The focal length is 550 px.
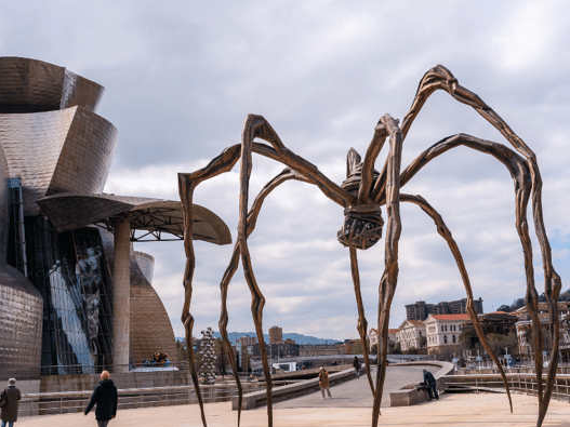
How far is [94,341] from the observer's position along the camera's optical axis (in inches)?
1605

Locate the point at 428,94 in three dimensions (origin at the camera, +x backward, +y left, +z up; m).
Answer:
(-7.50, -1.99, 1.64)

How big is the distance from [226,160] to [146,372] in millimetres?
31326

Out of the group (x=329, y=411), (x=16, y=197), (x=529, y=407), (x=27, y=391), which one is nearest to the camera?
(x=529, y=407)

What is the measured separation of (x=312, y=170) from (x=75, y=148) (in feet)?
117

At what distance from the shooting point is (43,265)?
38.4 m

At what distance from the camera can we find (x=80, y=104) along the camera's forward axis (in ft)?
152

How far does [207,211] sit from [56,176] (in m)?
10.4

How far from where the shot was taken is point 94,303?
137 ft

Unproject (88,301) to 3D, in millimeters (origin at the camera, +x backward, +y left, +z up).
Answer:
(-41333, 14427, -6468)

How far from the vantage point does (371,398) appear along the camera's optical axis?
17.9 metres

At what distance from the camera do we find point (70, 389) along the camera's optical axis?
31556 mm

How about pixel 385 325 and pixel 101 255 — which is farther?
pixel 101 255

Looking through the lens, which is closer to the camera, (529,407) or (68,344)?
(529,407)

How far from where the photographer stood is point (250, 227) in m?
8.59

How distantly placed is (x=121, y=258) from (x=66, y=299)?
4552mm

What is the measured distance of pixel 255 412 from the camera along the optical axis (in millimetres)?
15374

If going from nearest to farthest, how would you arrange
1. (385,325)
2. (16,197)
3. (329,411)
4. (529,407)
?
(385,325) < (529,407) < (329,411) < (16,197)

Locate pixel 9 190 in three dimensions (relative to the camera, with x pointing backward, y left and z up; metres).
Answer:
(-37.73, 18.23, 1.49)

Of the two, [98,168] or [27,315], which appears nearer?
[27,315]

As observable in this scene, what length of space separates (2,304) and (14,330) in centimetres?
181

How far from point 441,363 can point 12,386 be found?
83.6ft

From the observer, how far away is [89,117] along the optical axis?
40.5 metres
